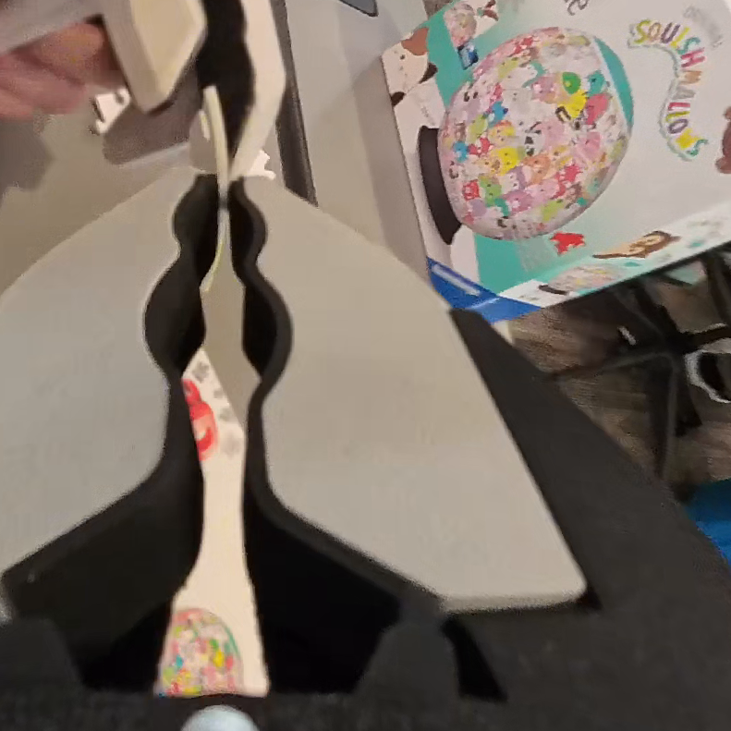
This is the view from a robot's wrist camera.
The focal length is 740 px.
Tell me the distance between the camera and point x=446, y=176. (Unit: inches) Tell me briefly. 17.9 in or so.
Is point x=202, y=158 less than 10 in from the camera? Yes
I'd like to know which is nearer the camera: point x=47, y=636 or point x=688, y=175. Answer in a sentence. Pretty sure it's point x=47, y=636.
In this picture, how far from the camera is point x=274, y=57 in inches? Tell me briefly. Somewhere near 7.8 in.
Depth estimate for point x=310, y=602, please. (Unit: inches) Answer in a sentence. The depth is 3.0 in.
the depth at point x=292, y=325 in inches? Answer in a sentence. Its depth is about 3.6 in.
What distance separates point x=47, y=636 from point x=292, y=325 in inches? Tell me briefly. About 1.8 in.
